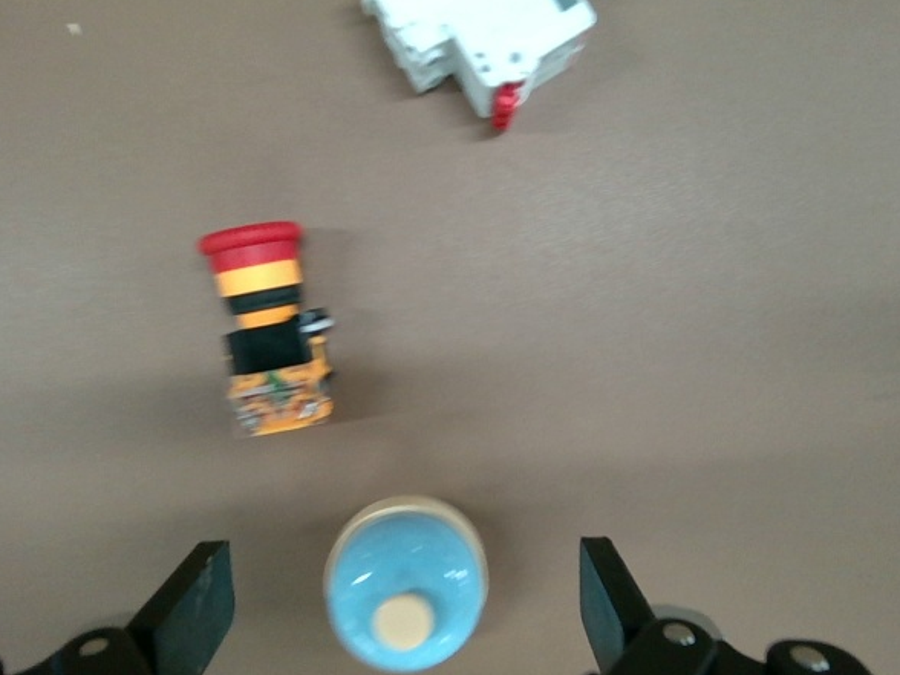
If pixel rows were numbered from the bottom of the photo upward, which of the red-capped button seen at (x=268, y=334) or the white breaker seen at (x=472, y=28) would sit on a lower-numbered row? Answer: the red-capped button
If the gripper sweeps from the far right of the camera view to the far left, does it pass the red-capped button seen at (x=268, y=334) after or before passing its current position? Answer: after
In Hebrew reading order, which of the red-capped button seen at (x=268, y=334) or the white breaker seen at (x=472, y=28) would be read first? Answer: the white breaker
